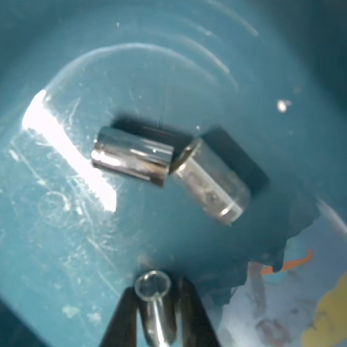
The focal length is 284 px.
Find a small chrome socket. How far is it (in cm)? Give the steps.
Location: (155, 313)
Edges: (140, 312), (174, 308)
Span in the image = sqrt((174 - 140)^2 + (312 - 308)^2) = 34 px
Actual span: about 1.1 cm
Depth = focal length * actual span / span in the image = 284 * 1.1 / 34 = 9.2 cm
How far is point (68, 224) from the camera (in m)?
0.096
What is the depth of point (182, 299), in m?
0.092
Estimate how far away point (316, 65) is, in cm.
7.2
